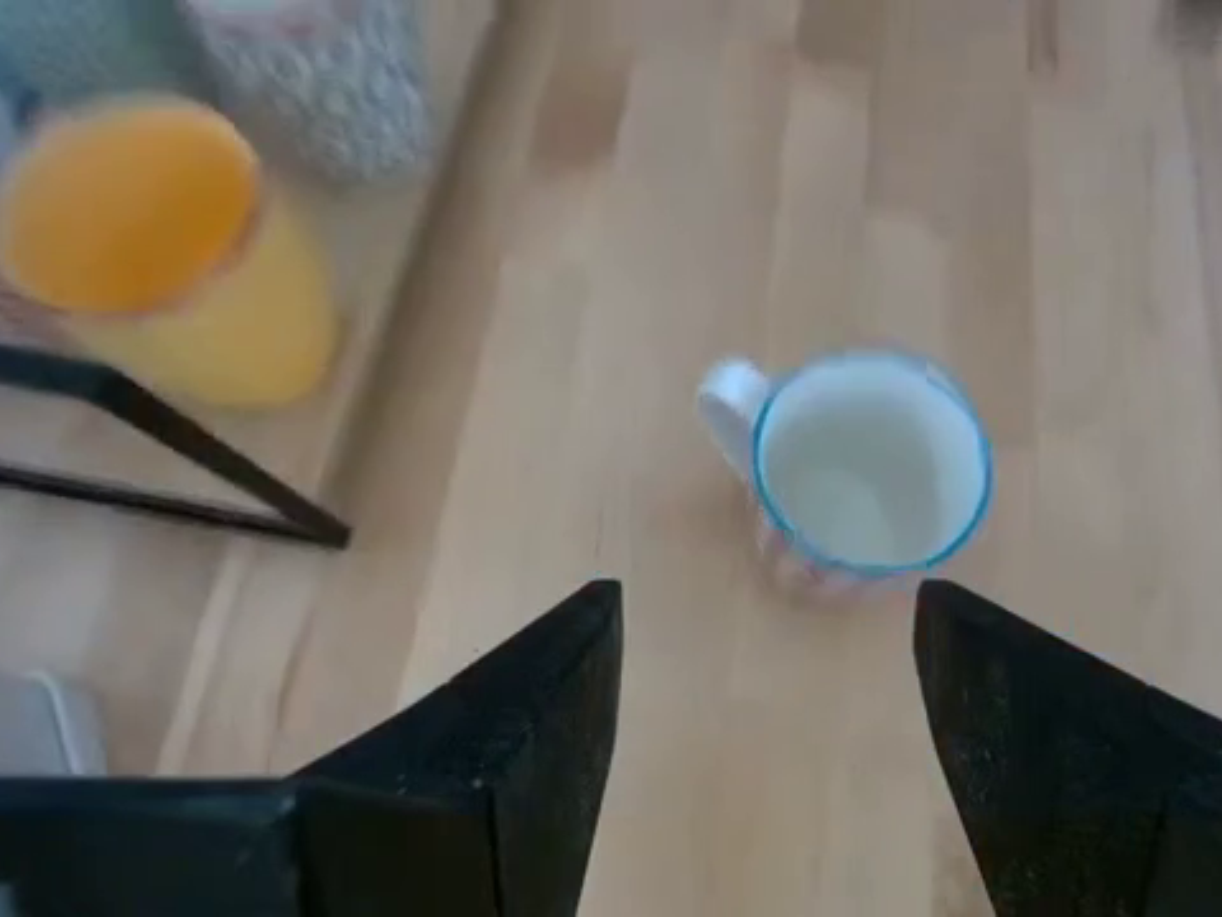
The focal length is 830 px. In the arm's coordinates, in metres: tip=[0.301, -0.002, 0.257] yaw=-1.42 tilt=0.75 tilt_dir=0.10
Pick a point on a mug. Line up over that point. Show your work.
Mug: at (148, 233)
Where the gripper would land: (687, 753)
Gap right in the picture ≈ -0.201 m
Gap up in the picture ≈ 0.168 m
Picture right, in the arm's axes = (cos(yaw), sin(yaw)) = (cos(-1.42), sin(-1.42)) = (0.150, -0.989)
Picture up, in the arm's axes = (-sin(yaw), cos(yaw)) = (0.989, 0.150)
Move = gap right × picture right + gap up × picture up = -0.201 × (0.150, -0.989) + 0.168 × (0.989, 0.150) = (0.136, 0.224) m
New position = tip + move = (0.301, -0.002) + (0.136, 0.224) = (0.437, 0.222) m
Distance to move = √(0.136² + 0.224²) = 0.262 m
Lined up before moving (within 0.02 m)? 0.262 ≥ 0.02, so no
